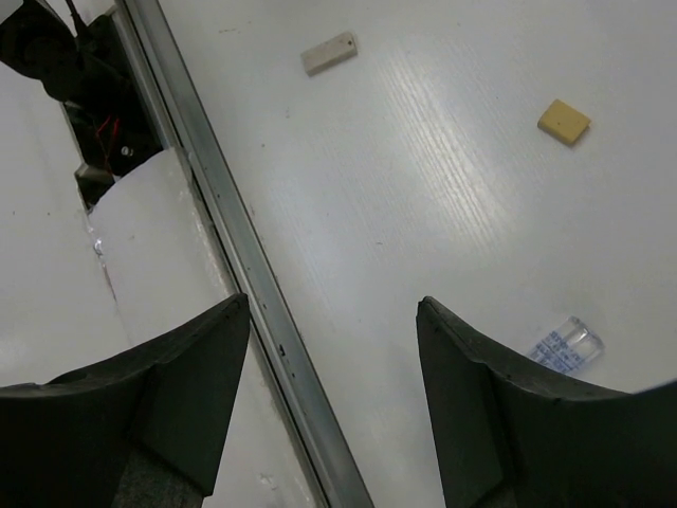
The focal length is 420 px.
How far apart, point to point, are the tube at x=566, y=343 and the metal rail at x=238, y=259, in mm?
315
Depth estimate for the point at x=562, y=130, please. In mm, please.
326
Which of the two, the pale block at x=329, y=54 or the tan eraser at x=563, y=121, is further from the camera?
pale block
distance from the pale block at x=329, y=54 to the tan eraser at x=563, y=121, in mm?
220
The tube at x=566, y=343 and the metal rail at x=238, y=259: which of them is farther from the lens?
metal rail
